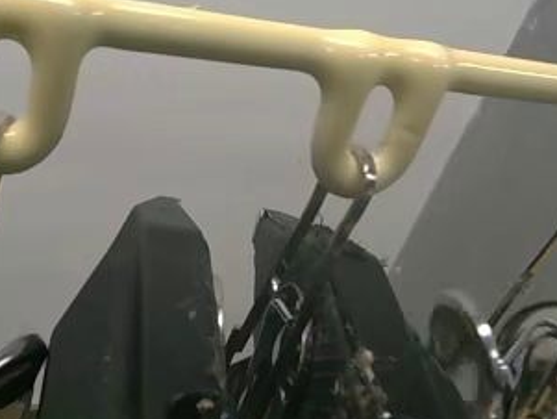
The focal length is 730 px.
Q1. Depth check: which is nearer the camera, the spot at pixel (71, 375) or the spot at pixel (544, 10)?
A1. The spot at pixel (71, 375).

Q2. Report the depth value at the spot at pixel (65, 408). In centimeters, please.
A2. The camera is 6.5 cm from the spot at pixel (65, 408).

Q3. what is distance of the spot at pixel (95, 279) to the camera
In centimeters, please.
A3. 7.8 cm or so.

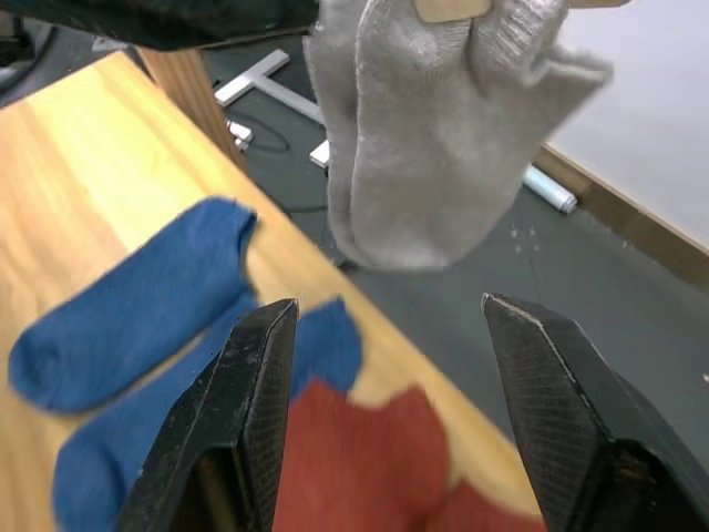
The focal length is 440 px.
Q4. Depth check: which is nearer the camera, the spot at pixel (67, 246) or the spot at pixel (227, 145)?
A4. The spot at pixel (67, 246).

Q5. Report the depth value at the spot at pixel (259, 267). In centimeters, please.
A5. The camera is 30.3 cm from the spot at pixel (259, 267).

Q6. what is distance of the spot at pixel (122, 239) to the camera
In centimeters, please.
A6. 32.6 cm or so.

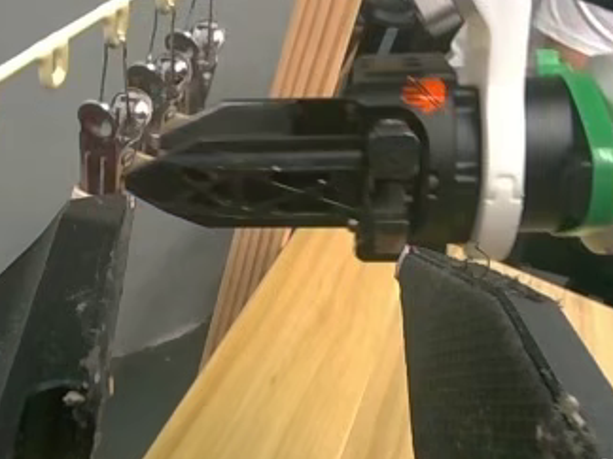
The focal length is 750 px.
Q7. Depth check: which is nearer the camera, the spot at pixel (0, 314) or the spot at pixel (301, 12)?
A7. The spot at pixel (0, 314).

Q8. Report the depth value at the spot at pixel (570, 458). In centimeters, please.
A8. The camera is 6.8 cm from the spot at pixel (570, 458).

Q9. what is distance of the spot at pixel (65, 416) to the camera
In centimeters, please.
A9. 6.3 cm or so.

